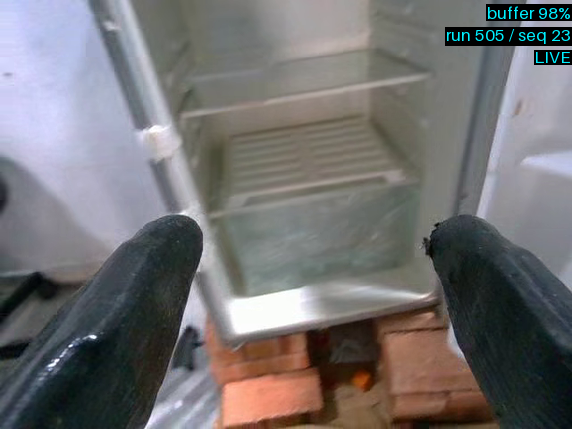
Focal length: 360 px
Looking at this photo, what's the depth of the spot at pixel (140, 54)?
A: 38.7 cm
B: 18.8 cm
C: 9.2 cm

A: 38.7 cm

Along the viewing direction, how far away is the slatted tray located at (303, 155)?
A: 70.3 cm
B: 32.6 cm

A: 70.3 cm

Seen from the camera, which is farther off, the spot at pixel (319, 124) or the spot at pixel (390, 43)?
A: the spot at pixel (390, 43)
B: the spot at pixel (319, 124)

B: the spot at pixel (319, 124)

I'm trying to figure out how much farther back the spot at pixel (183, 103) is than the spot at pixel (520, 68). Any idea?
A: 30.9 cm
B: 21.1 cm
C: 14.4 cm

C: 14.4 cm

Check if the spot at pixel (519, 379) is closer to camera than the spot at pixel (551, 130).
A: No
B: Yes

B: Yes

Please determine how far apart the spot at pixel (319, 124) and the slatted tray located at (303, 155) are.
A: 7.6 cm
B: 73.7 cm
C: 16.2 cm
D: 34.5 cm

C: 16.2 cm

